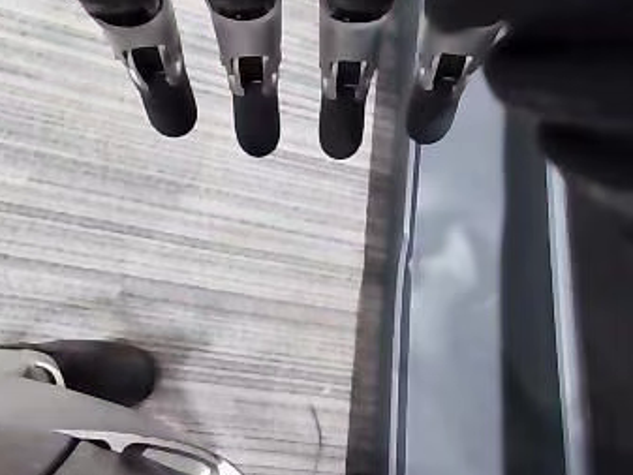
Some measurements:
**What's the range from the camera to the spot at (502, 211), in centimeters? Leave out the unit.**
57.1

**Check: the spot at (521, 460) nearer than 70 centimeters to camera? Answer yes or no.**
Yes

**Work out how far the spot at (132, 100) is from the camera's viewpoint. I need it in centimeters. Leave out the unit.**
64.0

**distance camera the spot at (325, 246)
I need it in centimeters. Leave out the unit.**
65.3

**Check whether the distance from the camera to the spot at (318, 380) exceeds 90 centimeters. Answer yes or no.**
No

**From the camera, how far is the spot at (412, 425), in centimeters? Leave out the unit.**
47.7

